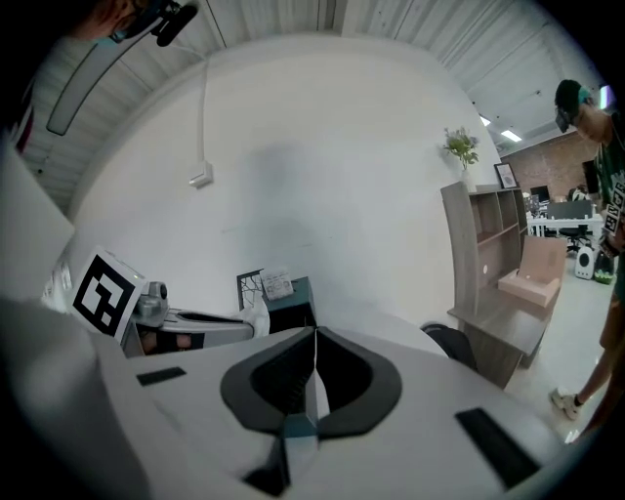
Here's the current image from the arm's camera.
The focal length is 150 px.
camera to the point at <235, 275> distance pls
51.5 centimeters

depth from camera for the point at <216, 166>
48.5 centimeters

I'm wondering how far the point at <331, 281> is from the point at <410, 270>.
32.7 centimeters

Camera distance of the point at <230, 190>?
49.5 centimeters

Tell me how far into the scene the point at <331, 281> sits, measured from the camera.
52.6 centimeters

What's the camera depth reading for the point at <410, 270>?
53.0 centimeters

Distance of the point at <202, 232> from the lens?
50.2 centimeters

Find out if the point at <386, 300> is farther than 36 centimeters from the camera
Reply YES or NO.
YES

